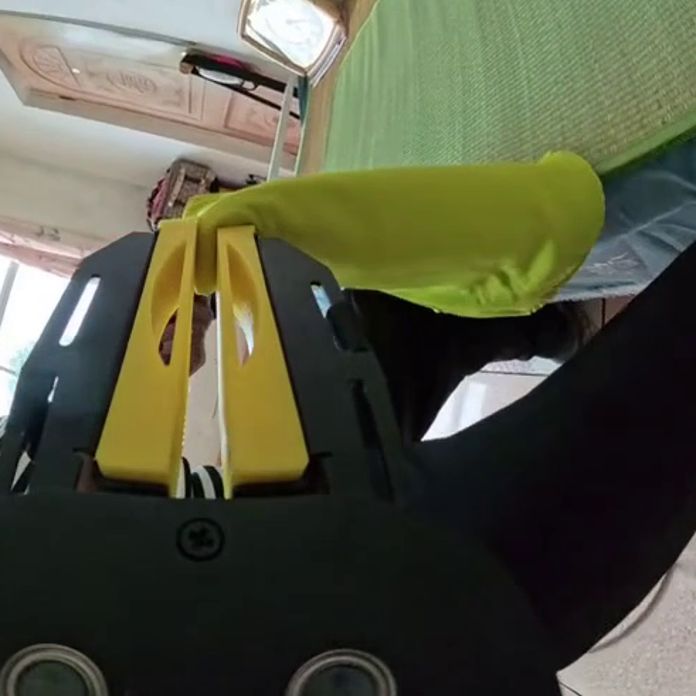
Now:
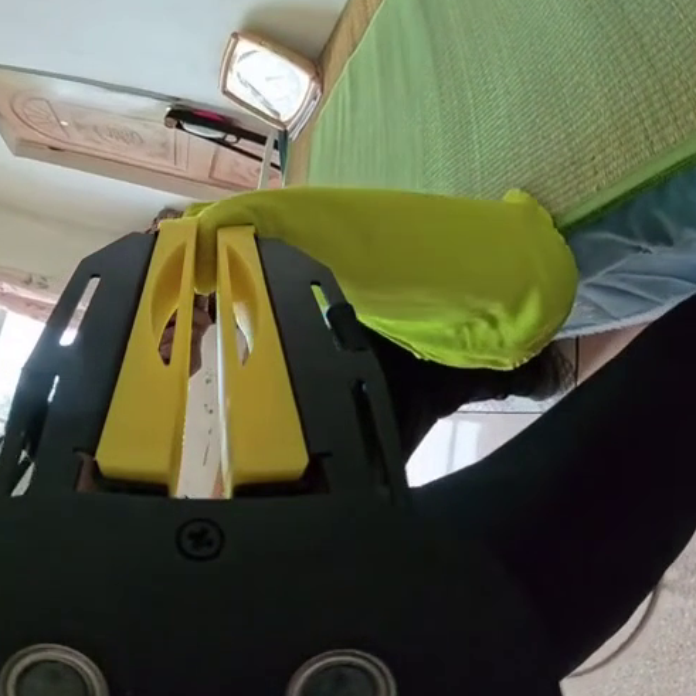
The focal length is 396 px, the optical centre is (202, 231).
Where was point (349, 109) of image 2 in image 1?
[377, 53]
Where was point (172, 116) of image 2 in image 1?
[187, 62]
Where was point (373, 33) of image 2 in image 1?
out of view
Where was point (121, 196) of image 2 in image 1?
[133, 146]
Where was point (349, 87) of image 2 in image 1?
[377, 29]
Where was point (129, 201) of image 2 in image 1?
[142, 151]
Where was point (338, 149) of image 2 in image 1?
[364, 94]
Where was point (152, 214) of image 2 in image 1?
[165, 165]
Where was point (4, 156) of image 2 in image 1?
[15, 107]
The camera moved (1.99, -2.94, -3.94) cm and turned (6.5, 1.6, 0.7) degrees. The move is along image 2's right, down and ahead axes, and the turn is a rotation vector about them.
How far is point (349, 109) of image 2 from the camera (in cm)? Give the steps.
In image 1: (377, 53)
Lens distortion: too large to triangulate
Depth by eye ≈ 94.4 cm
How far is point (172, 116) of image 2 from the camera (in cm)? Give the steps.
In image 1: (187, 62)
Lens distortion: too large to triangulate
Depth by eye ≈ 183.7 cm
